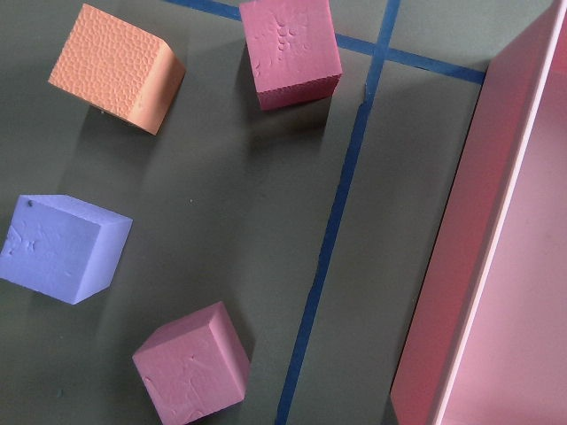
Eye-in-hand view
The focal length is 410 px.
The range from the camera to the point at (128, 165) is 33.5cm.
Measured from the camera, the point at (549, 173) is 33.0cm away.
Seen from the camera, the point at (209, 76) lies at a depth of 33.2cm.
